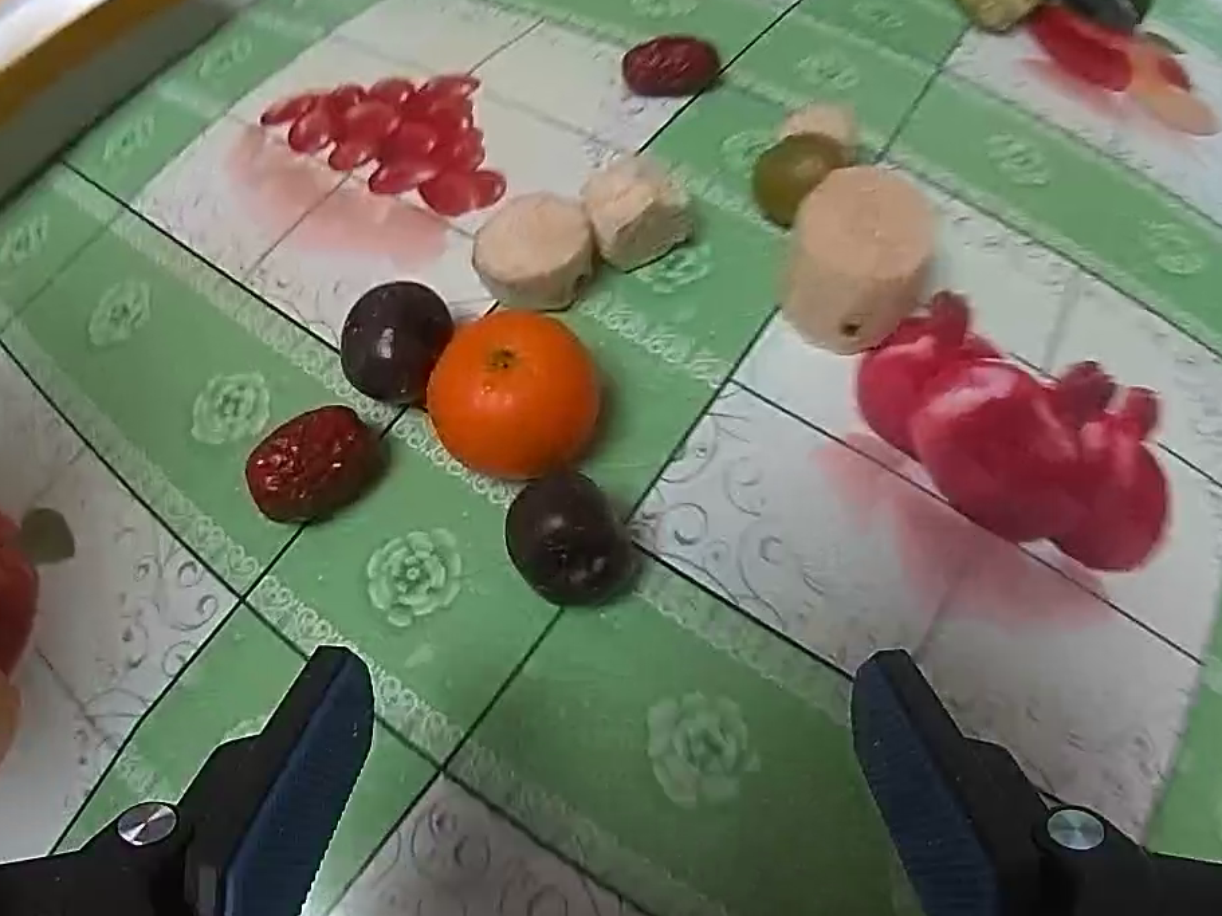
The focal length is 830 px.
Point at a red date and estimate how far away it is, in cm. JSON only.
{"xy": [313, 464], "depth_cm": 16.3}
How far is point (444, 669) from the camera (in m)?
0.157
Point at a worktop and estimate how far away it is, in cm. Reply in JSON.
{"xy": [746, 716], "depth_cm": 15.1}
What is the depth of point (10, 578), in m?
0.164
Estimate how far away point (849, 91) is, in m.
0.238
